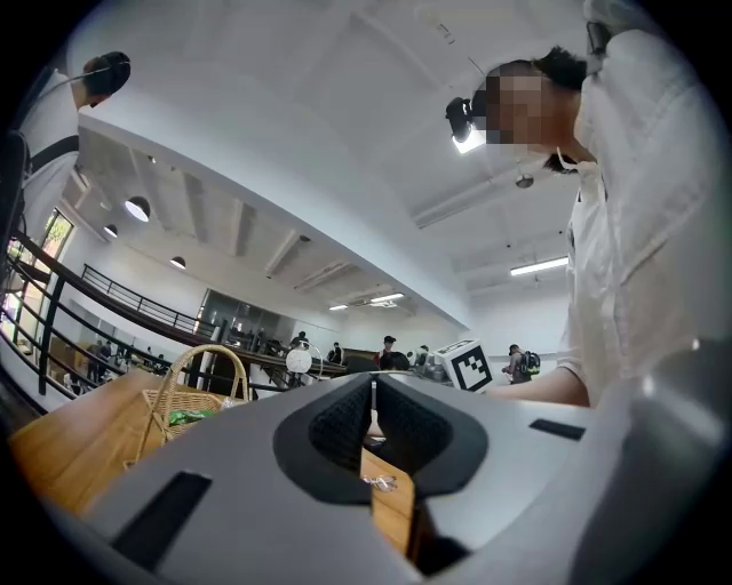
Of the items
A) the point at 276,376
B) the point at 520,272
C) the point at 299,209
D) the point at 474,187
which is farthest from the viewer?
the point at 276,376

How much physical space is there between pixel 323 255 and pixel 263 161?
3.29 meters

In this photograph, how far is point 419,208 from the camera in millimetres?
2747

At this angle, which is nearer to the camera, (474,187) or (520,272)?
(474,187)

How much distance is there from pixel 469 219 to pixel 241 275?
6.70 m

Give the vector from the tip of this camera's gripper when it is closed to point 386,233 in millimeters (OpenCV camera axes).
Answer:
(209, -855, 2158)

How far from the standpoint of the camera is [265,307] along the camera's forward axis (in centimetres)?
558.1

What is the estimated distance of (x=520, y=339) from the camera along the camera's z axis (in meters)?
3.11

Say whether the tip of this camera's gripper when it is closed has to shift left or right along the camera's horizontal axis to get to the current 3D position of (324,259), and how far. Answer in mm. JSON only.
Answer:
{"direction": "left", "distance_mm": 1289}

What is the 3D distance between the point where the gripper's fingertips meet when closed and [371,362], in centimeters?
132.9

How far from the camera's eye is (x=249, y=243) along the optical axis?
180.10 inches

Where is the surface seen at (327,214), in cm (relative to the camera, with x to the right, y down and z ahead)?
(-43.1, -80.1, 164.7)

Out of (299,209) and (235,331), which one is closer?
(299,209)

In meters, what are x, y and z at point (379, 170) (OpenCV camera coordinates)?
(0.135, -1.815, 2.259)

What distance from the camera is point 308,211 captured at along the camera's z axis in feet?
4.88

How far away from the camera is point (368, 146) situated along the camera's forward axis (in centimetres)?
194.4

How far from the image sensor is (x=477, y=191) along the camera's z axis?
2.04 metres

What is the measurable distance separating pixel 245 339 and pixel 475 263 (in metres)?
7.19

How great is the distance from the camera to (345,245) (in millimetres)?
1729

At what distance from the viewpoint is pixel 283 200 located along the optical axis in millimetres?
1323

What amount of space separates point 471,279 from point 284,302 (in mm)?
6119

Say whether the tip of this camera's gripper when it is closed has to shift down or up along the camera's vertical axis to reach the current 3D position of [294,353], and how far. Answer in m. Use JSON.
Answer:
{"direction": "down", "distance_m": 0.255}

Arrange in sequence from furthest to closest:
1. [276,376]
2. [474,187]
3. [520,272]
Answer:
[276,376]
[520,272]
[474,187]

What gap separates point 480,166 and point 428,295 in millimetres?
2071

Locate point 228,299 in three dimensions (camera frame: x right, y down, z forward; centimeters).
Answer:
(-474.9, 24.8, 484.7)

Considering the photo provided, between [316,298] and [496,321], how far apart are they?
19.160 feet
